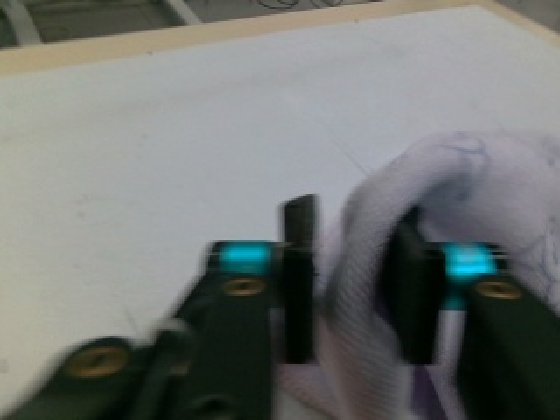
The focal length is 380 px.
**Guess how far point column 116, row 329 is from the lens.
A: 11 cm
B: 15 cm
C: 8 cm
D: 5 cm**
B

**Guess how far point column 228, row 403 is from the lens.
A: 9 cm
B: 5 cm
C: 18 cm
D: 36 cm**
B

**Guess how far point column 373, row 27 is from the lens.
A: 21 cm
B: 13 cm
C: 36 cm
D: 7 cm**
C

